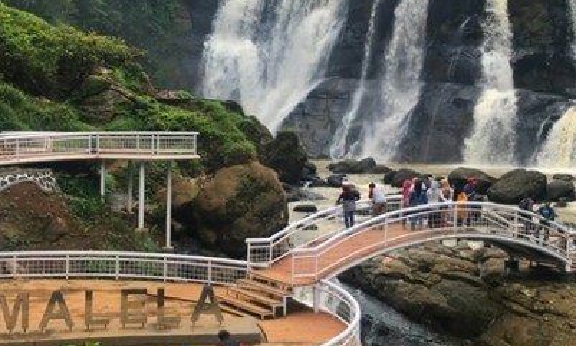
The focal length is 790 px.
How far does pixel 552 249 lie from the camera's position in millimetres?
19378

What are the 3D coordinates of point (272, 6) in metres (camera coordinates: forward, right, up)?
(53.69, -1.09, 11.27)

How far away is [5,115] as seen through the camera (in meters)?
23.2

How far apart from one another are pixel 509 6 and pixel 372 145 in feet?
36.0

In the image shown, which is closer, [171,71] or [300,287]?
[300,287]

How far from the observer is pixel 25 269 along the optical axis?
16879mm

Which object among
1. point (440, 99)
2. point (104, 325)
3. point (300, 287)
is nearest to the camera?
point (104, 325)

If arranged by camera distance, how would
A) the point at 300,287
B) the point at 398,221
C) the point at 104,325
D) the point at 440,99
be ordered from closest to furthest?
the point at 104,325 < the point at 300,287 < the point at 398,221 < the point at 440,99

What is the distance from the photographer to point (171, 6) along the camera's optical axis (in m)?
56.2

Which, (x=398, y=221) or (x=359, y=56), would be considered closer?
(x=398, y=221)

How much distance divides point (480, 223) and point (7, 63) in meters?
16.3

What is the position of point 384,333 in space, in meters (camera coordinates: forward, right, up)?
(20.32, 2.43, -4.08)

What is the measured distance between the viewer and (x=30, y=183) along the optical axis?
18838mm

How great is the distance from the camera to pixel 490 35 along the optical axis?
46284mm

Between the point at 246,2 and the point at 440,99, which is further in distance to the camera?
the point at 246,2

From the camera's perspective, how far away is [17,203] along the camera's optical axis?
60.2 ft

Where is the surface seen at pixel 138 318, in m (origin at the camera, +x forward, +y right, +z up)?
(13.05, -2.49, -2.42)

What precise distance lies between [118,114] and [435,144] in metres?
22.0

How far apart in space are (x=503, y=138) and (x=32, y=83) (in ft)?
82.3

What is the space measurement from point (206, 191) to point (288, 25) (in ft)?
102

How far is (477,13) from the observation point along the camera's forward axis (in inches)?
1832

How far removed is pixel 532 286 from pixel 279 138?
17694 mm

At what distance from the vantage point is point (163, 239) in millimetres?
21897
